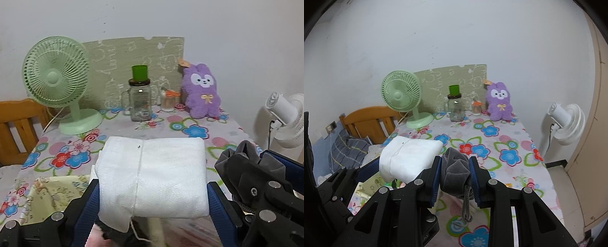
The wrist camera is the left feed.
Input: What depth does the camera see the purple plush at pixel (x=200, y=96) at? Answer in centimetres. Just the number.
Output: 60
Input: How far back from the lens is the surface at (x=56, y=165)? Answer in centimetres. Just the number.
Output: 41
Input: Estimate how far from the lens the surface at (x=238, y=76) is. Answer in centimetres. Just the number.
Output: 72
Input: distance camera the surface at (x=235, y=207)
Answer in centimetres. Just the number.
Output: 8
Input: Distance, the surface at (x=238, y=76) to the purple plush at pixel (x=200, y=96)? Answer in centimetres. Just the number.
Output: 28
